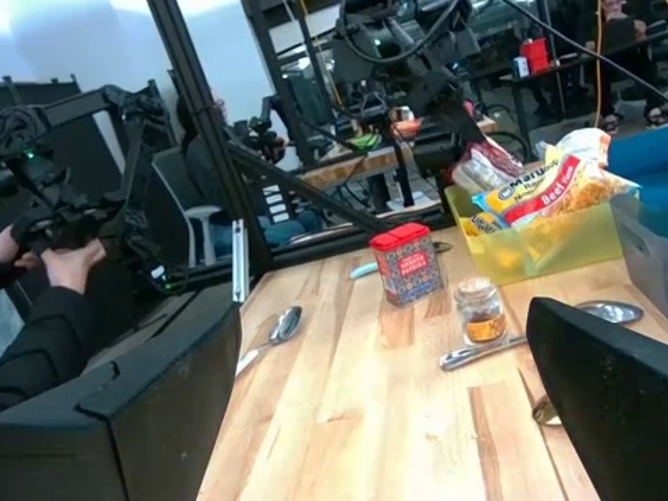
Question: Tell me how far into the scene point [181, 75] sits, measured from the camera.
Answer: Around 75.0 centimetres

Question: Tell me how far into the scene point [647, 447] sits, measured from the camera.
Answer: Around 6.9 centimetres

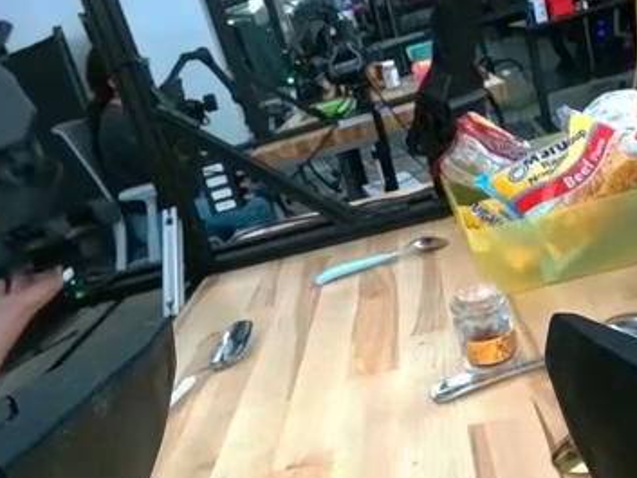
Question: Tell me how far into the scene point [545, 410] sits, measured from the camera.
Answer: Around 36.4 centimetres

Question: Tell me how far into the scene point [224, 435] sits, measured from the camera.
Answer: Around 44.7 centimetres

